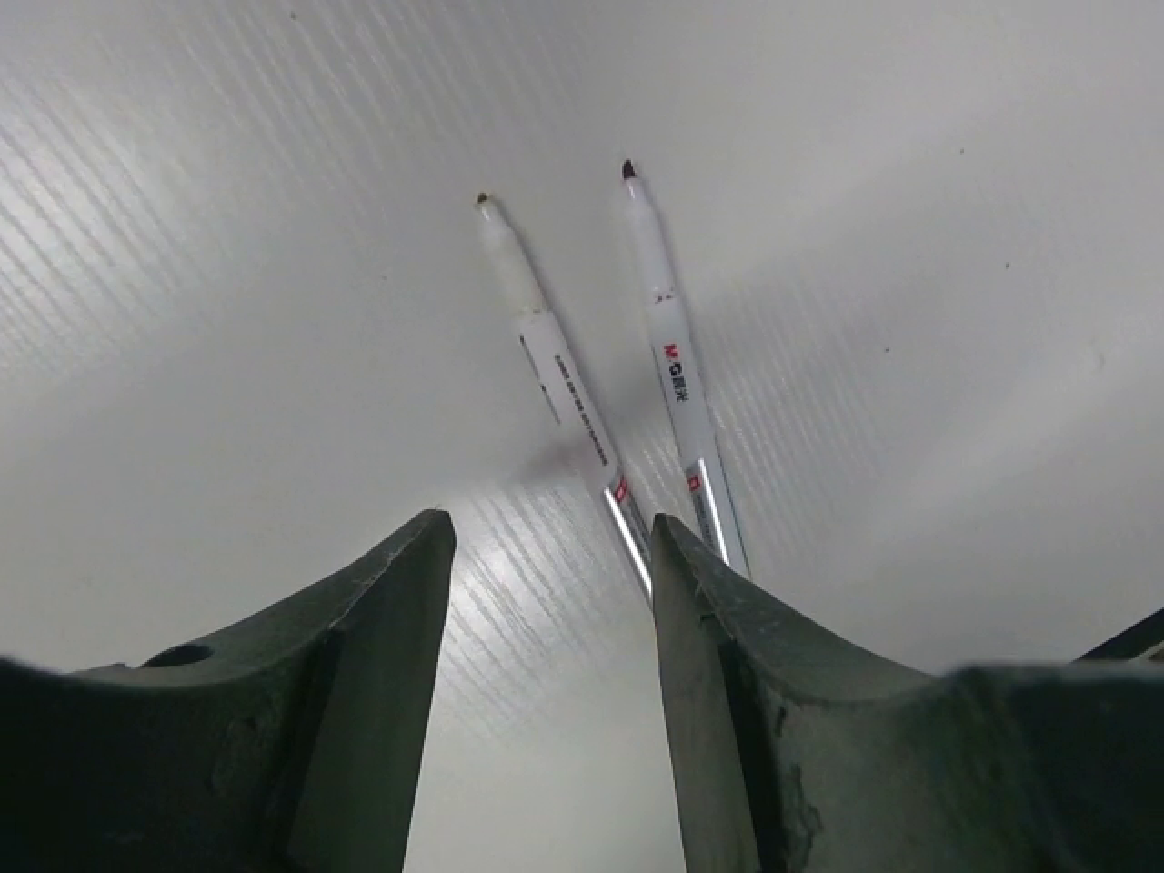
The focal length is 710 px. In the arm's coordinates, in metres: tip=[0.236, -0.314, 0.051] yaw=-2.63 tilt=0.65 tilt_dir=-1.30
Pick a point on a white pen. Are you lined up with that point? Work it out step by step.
White pen: at (681, 382)
Where the gripper would land if lowered vertically: (560, 477)
Gap right in the image ≈ 0.030 m
Gap up in the image ≈ 0.025 m
Image right, in the arm's axes = (cos(yaw), sin(yaw)) = (cos(-2.63), sin(-2.63)) = (-0.872, -0.490)
Image up, in the arm's axes = (-sin(yaw), cos(yaw)) = (0.490, -0.872)
Move = gap right × image right + gap up × image up = 0.030 × (-0.872, -0.490) + 0.025 × (0.490, -0.872) = (-0.014, -0.036) m
New position = tip + move = (0.236, -0.314) + (-0.014, -0.036) = (0.222, -0.350) m
Distance to move = √((-0.014)² + (-0.036)²) = 0.039 m
Lined up (within 0.02 m)? 0.039 ≥ 0.02, so no
